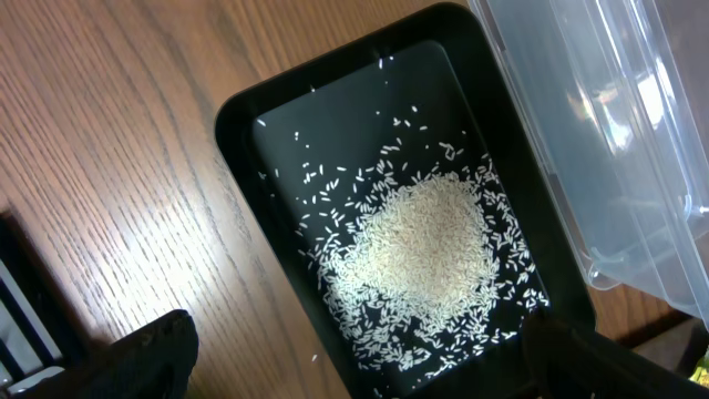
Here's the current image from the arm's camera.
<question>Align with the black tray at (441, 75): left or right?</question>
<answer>right</answer>
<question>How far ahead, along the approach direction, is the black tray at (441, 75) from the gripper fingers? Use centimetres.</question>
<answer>about 21.2 cm</answer>
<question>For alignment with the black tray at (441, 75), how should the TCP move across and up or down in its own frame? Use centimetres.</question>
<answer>6.3 cm right, then 3.7 cm up</answer>
